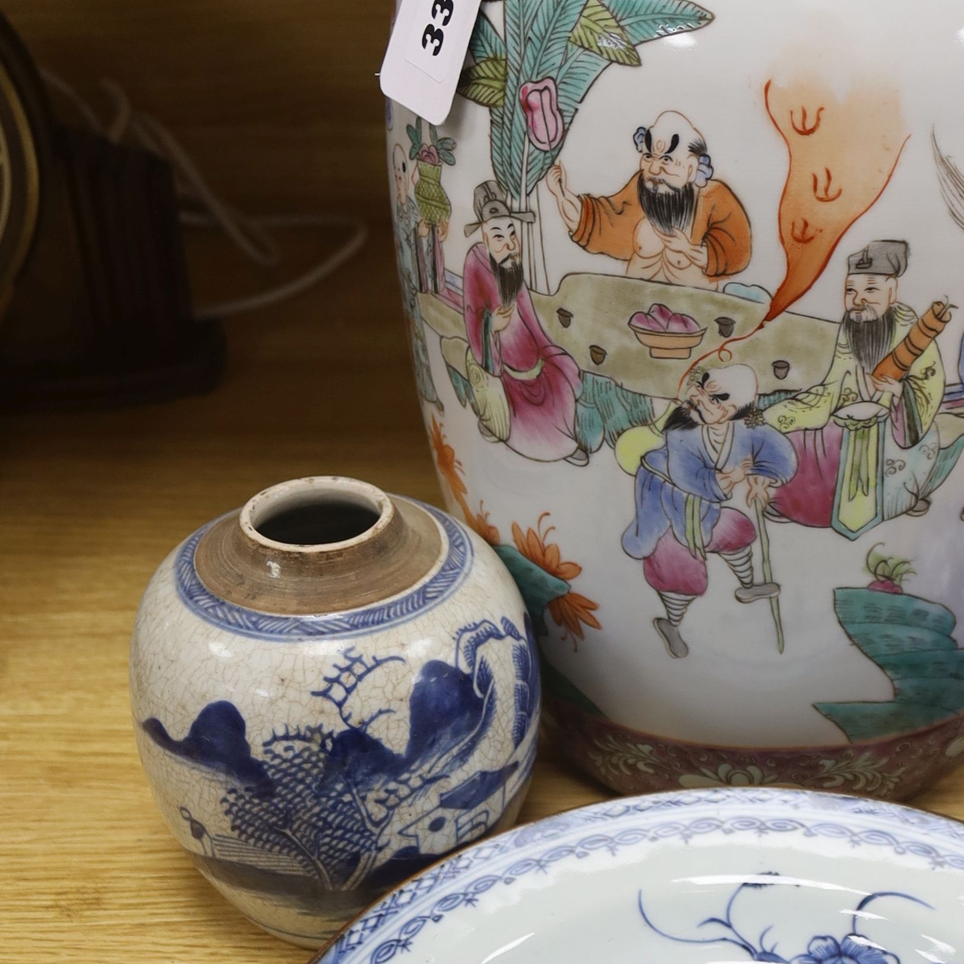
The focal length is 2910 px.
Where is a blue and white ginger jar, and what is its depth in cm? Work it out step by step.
Location: (333, 700)
Opposite edges: (287, 935), (375, 487)
Apparent span = √((375 − 287)² + (935 − 487)²) = 457 px
Physical span ≈ 11.9 cm
Depth = focal length × physical span / apparent span = 2910 × 11.9 / 457 = 75.8 cm
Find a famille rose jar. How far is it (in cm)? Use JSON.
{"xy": [786, 238], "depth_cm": 72.9}
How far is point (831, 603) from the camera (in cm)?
78.9
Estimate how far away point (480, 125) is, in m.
0.755
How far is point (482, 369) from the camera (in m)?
0.784
